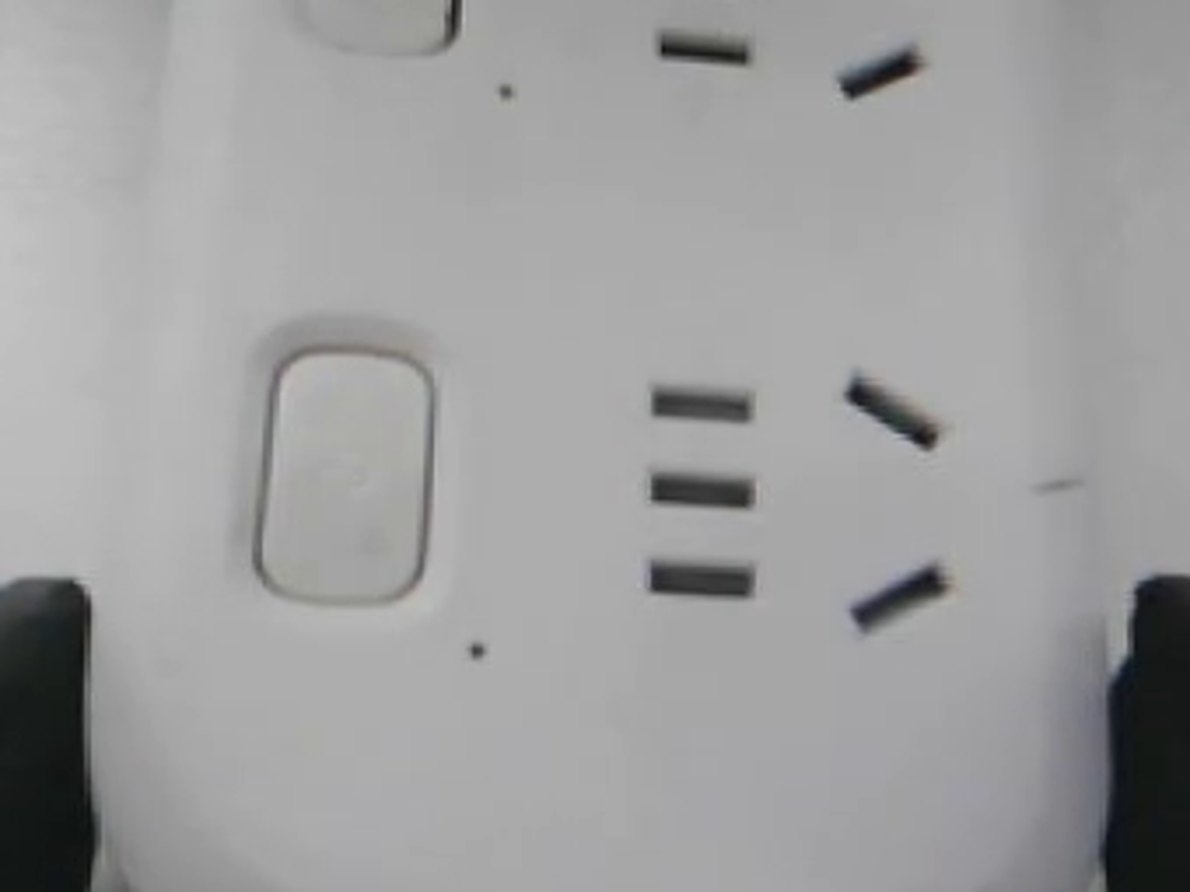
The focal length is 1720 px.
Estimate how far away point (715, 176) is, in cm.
12.9
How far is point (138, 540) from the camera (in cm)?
11.2
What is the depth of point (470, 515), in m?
0.115
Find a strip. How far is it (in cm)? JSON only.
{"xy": [607, 746], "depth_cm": 11.1}
